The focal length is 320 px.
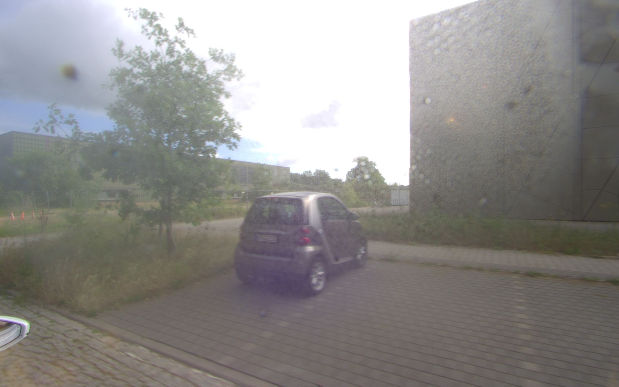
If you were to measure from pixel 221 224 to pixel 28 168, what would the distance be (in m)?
31.4

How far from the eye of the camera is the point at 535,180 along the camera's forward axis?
1381 cm

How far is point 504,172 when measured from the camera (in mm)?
14427

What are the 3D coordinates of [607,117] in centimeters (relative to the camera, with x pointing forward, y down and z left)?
(1262, -312, -1188)

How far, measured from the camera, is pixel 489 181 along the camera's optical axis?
14739mm

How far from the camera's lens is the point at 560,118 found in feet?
43.9

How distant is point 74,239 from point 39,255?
2696mm

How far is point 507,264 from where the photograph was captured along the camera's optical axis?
21.1ft

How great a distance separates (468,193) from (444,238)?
7525mm

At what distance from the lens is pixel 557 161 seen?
13.4m

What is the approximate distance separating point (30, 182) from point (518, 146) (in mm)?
43833

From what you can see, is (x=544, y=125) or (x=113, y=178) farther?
(x=544, y=125)

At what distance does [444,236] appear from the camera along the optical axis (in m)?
8.86

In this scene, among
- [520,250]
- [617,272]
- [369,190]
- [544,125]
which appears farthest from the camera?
[369,190]

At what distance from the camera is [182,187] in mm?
7683

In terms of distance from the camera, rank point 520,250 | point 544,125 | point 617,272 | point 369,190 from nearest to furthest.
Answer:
point 617,272 < point 520,250 < point 544,125 < point 369,190

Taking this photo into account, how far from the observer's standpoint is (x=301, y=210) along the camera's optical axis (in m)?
4.94

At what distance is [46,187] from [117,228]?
32702mm

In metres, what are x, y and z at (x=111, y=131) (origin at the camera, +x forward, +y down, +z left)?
(6.79, -1.41, 4.27)

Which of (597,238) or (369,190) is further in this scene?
(369,190)

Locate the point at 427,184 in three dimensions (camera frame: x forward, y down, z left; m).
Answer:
(16.15, -0.71, -5.98)

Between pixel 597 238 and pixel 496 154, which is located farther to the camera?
pixel 496 154

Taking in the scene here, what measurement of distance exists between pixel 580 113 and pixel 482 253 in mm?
9929
